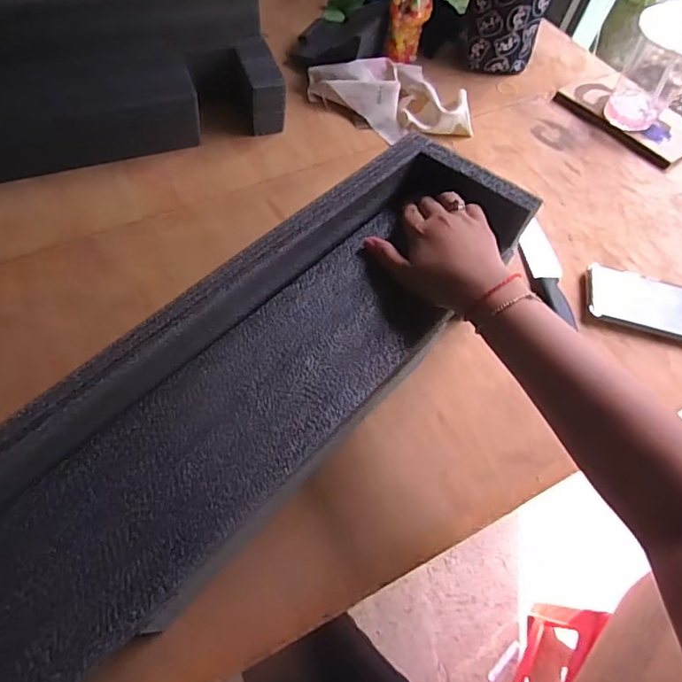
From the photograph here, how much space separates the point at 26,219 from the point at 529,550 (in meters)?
1.192

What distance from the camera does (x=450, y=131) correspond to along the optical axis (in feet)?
2.430

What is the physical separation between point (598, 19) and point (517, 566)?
1.355m

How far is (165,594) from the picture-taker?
1.110ft

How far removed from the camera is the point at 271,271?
423mm

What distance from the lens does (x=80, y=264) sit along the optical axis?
0.573 m

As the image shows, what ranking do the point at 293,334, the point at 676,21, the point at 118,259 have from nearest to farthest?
the point at 293,334, the point at 118,259, the point at 676,21

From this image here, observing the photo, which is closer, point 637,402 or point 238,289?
point 637,402

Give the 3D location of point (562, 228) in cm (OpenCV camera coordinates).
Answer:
(28.7, -15.2, 68.3)

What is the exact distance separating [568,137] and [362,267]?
498mm

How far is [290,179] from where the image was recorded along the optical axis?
0.673 metres

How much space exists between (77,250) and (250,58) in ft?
1.161

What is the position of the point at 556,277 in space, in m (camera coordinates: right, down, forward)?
(0.255, -0.080, 0.630)

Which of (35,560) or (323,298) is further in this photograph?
(323,298)

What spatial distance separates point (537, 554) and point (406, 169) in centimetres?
101.3

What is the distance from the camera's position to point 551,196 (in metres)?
0.708

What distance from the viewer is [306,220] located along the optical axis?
43.9 cm

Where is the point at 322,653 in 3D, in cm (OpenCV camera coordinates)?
(-2.2, 31.0, 53.3)

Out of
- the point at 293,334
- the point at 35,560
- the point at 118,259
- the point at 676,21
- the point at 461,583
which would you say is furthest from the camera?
the point at 461,583

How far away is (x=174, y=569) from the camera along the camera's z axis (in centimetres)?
34.6

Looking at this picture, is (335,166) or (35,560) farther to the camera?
(335,166)

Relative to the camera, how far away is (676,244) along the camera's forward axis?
2.275ft

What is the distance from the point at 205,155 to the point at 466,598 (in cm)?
105.6
